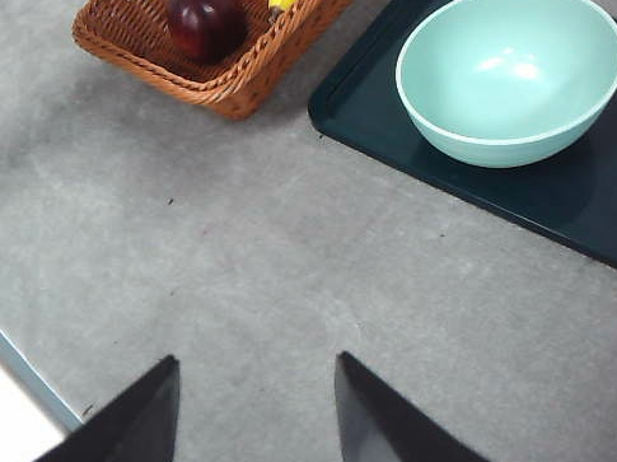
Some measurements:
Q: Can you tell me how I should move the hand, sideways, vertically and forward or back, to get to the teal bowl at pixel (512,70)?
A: 17.0 cm right; 3.6 cm up; 29.1 cm forward
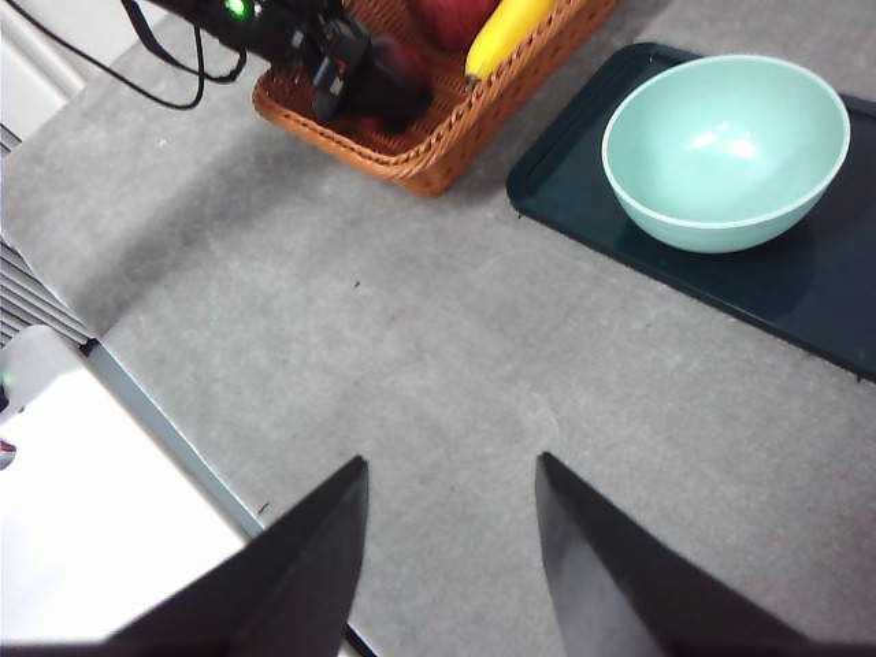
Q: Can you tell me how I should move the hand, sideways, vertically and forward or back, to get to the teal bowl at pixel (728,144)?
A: 17.2 cm right; 3.9 cm up; 29.1 cm forward
